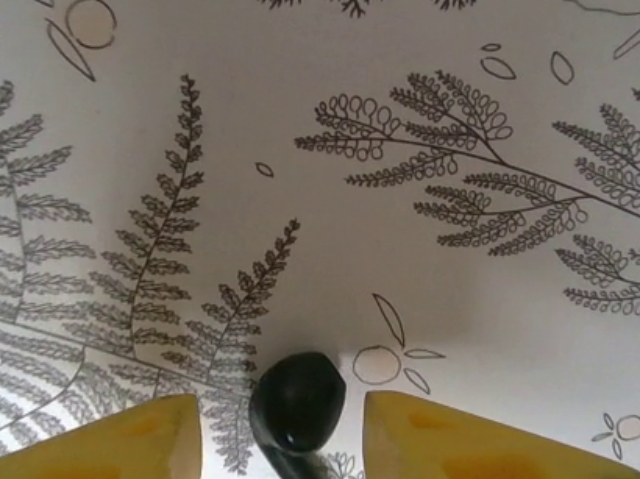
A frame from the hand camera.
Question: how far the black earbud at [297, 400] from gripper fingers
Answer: 6 millimetres

